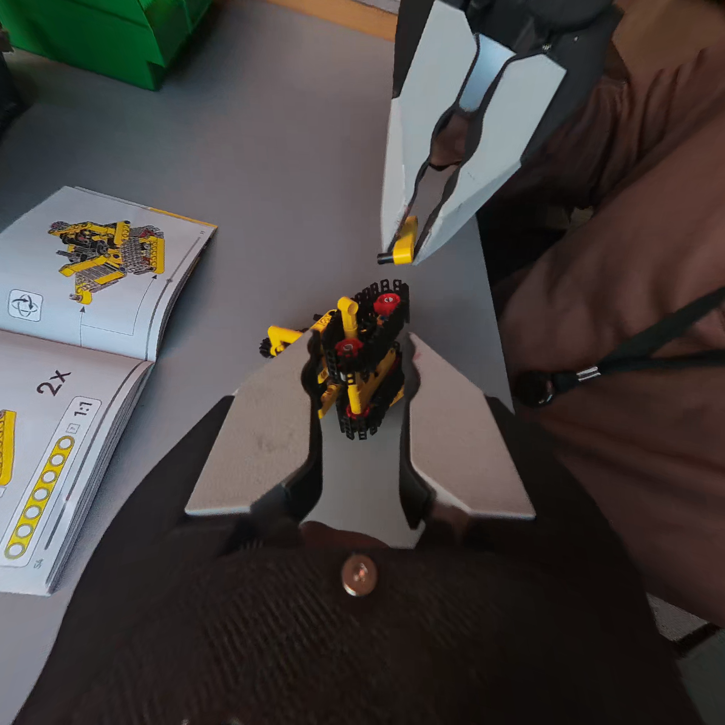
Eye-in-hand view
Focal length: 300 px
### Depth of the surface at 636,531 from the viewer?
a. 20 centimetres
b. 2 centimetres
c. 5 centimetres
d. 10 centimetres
a.

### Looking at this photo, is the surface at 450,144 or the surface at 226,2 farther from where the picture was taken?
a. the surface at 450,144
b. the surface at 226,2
b.

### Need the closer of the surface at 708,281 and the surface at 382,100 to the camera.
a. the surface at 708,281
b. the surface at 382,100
a.

